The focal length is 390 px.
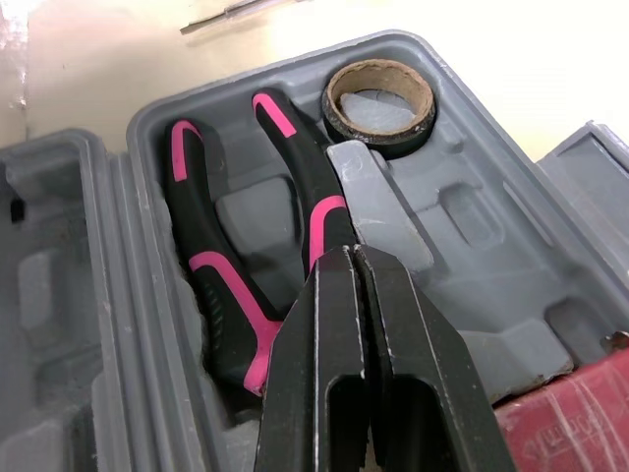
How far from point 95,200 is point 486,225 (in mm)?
125

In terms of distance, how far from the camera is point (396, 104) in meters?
0.144

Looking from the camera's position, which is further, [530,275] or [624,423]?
[530,275]

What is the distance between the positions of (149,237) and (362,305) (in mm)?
71

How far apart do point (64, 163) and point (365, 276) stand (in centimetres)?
11.3

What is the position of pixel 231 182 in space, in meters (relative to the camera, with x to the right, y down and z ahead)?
(-0.029, -0.019, 0.139)

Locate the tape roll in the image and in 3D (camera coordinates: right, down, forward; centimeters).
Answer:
(378,96), at (2.5, -5.3, 14.7)

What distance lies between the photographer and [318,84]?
0.149m

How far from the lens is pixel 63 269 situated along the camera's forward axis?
0.123 metres

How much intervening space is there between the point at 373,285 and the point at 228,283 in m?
0.051

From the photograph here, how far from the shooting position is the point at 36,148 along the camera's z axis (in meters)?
0.131

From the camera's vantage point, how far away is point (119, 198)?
0.393 feet

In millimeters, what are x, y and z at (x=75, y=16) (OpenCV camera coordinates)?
(-122, -112, 196)

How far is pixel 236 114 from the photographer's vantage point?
14.8 centimetres

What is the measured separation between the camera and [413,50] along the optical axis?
14.8 centimetres

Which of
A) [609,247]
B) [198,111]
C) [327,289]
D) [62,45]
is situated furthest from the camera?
[62,45]

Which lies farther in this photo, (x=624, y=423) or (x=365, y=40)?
(x=365, y=40)

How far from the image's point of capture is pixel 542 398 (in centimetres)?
9.0
